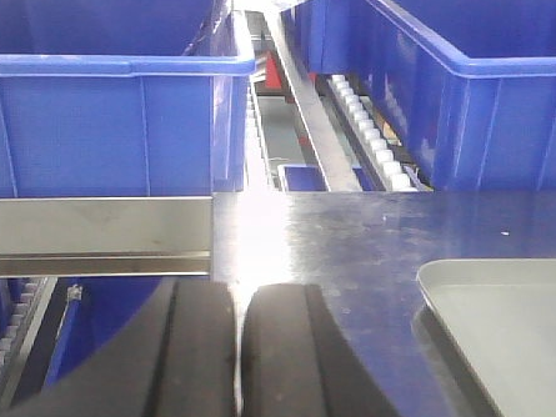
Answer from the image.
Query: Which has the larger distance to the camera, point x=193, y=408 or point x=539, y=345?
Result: point x=539, y=345
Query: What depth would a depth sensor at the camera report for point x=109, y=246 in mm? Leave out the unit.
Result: 640
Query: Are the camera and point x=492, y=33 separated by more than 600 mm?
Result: yes
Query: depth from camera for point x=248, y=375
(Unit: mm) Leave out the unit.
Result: 90
